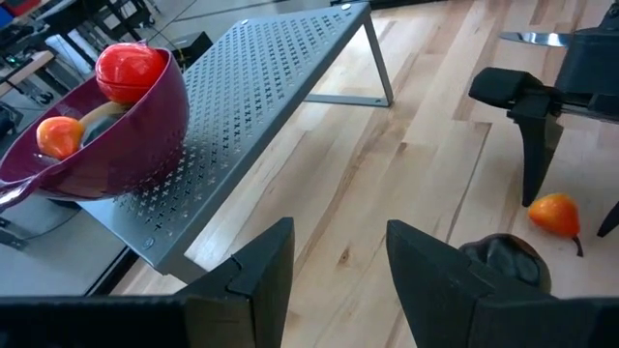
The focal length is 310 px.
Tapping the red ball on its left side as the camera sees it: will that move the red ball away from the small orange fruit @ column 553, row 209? No
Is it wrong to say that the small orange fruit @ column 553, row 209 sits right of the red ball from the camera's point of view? No
